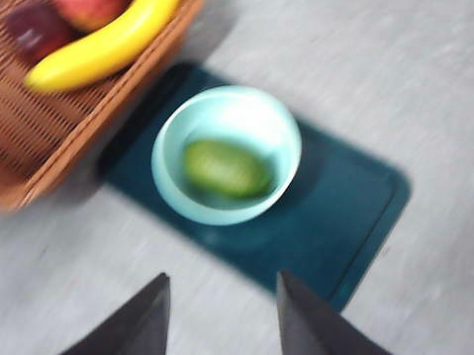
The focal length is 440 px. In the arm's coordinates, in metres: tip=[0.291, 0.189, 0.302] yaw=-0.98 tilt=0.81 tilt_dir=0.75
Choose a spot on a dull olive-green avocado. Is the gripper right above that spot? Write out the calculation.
Dull olive-green avocado: at (219, 166)
Where the gripper would land: (273, 349)
Error right in the picture ≈ -0.036 m
Error up in the picture ≈ 0.138 m
Picture right, in the arm's axes = (cos(yaw), sin(yaw)) = (cos(-0.98), sin(-0.98)) = (0.557, -0.830)
Picture up, in the arm's axes = (-sin(yaw), cos(yaw)) = (0.830, 0.557)
Move = error right × picture right + error up × picture up = -0.036 × (0.557, -0.830) + 0.138 × (0.830, 0.557) = (0.094, 0.107) m
Goal = tip + move = (0.291, 0.189) + (0.094, 0.107) = (0.385, 0.296) m
Distance to move = √(0.094² + 0.107²) = 0.142 m
Lined up (within 0.02 m)? 0.142 ≥ 0.02, so no
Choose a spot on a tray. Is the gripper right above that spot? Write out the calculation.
Tray: at (337, 211)
Where the gripper would land: (273, 349)
Error right in the picture ≈ 0.063 m
Error up in the picture ≈ 0.115 m
Picture right, in the arm's axes = (cos(yaw), sin(yaw)) = (cos(-0.98), sin(-0.98)) = (0.557, -0.830)
Picture up, in the arm's axes = (-sin(yaw), cos(yaw)) = (0.830, 0.557)
Move = error right × picture right + error up × picture up = 0.063 × (0.557, -0.830) + 0.115 × (0.830, 0.557) = (0.131, 0.012) m
Goal = tip + move = (0.291, 0.189) + (0.131, 0.012) = (0.422, 0.201) m
Distance to move = √(0.131² + 0.012²) = 0.132 m
Lined up (within 0.02 m)? 0.132 ≥ 0.02, so no
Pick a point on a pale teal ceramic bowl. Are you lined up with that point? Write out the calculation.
Pale teal ceramic bowl: at (243, 116)
Where the gripper would land: (273, 349)
Error right in the picture ≈ -0.016 m
Error up in the picture ≈ 0.196 m
Picture right, in the arm's axes = (cos(yaw), sin(yaw)) = (cos(-0.98), sin(-0.98)) = (0.557, -0.830)
Picture up, in the arm's axes = (-sin(yaw), cos(yaw)) = (0.830, 0.557)
Move = error right × picture right + error up × picture up = -0.016 × (0.557, -0.830) + 0.196 × (0.830, 0.557) = (0.154, 0.122) m
Goal = tip + move = (0.291, 0.189) + (0.154, 0.122) = (0.445, 0.311) m
Distance to move = √(0.154² + 0.122²) = 0.196 m
Lined up (within 0.02 m)? 0.196 ≥ 0.02, so no
